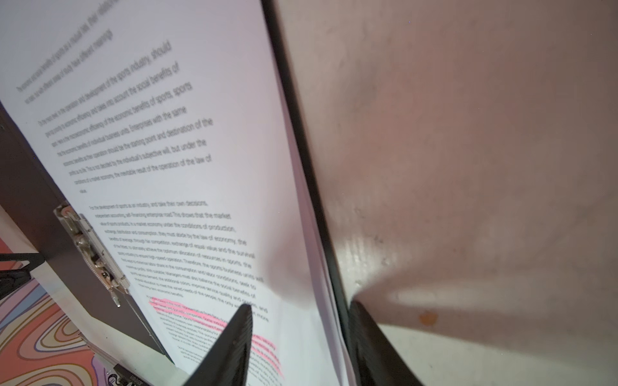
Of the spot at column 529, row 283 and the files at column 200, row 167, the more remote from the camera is the files at column 200, row 167.
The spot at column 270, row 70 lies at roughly 0.063 metres from the camera.
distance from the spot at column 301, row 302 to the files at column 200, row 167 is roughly 0.072 metres
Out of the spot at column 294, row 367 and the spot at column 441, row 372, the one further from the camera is the spot at column 294, row 367.
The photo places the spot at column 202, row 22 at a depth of 0.064 metres.
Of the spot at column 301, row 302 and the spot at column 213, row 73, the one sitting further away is the spot at column 301, row 302.
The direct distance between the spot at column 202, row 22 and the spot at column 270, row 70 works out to 0.024 metres.
